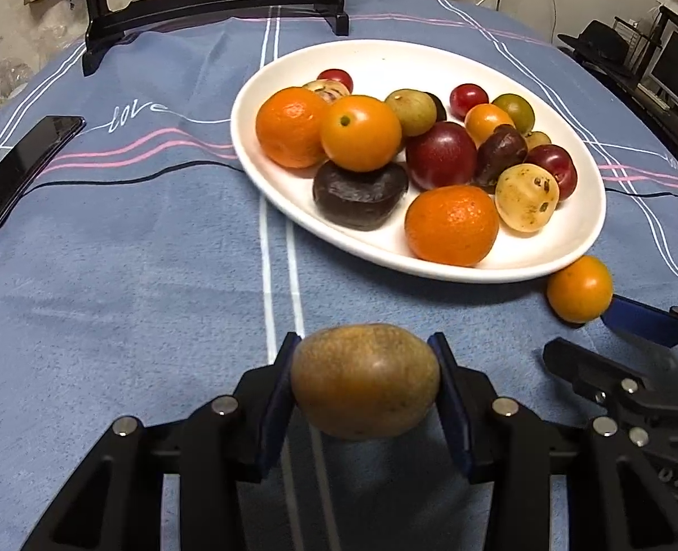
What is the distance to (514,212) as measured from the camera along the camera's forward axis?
0.169 meters

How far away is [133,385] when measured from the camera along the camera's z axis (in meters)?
0.128

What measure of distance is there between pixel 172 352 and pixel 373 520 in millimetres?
109

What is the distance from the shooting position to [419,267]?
0.132 m

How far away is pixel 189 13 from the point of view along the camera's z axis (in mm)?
336

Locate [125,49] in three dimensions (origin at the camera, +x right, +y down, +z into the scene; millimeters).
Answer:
(-292, -289, 321)

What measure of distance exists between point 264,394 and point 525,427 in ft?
0.218

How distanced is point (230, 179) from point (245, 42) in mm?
259

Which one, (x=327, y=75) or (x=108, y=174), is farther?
(x=327, y=75)

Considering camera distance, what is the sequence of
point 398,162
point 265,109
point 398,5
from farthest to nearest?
1. point 398,5
2. point 398,162
3. point 265,109

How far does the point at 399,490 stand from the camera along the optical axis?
0.379 feet

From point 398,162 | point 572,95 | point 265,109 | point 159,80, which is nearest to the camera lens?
point 265,109

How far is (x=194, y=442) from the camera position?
66mm

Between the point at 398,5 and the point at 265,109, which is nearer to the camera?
the point at 265,109

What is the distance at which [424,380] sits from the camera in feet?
0.301

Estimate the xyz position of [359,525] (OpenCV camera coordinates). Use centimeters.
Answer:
(0.6, 9.6, 10.7)

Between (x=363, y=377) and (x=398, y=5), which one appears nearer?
(x=363, y=377)

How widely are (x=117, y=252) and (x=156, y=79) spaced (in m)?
0.208

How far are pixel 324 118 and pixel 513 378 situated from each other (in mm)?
148

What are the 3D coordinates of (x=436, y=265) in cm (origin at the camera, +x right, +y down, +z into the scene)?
(3.8, -0.4, 13.2)

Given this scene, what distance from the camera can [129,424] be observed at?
2.74 inches

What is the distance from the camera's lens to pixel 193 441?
0.066m

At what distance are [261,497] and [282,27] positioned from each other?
48.0 centimetres
